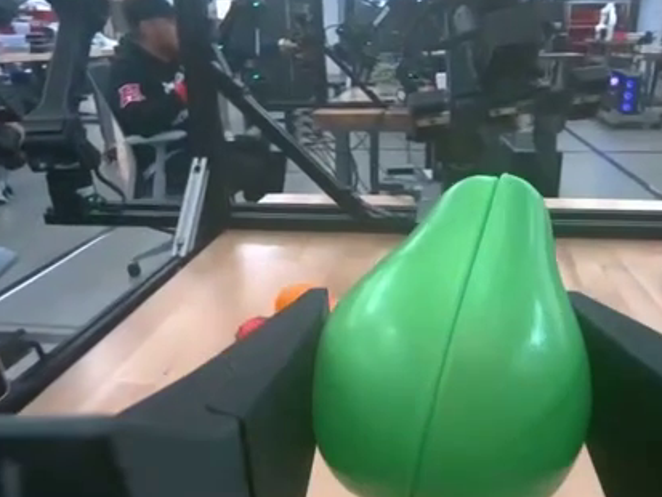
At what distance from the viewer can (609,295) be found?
53.7cm

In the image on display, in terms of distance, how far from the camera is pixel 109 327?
55.0cm

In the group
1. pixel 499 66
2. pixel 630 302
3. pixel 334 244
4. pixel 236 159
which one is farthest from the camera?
pixel 236 159

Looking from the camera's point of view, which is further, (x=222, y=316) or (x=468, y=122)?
(x=222, y=316)

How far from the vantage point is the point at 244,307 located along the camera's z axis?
57.2 centimetres

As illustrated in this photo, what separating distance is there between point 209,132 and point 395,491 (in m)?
0.73

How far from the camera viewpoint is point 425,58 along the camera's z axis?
494 mm

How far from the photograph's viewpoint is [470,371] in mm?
76

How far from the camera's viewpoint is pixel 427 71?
49.0 cm

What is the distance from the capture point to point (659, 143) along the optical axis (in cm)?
410.4

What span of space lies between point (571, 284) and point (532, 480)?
0.55m

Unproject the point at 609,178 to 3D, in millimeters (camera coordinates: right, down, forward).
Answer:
(2010, -503, 3544)

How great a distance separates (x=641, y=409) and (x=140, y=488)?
6.7 cm

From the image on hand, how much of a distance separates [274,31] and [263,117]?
164.4 centimetres

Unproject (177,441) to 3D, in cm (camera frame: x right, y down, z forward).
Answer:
(-1.3, 1.6, 4.6)

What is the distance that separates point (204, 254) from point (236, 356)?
0.67 metres

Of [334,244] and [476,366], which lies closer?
[476,366]

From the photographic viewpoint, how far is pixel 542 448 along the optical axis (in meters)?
0.07

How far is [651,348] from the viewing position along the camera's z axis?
0.07 meters

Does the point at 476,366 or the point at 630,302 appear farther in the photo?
the point at 630,302

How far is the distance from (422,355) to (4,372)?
449 millimetres

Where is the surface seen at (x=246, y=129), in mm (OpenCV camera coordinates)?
(-121, -175, 777)

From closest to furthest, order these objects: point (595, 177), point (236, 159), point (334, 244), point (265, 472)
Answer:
point (265, 472)
point (334, 244)
point (236, 159)
point (595, 177)
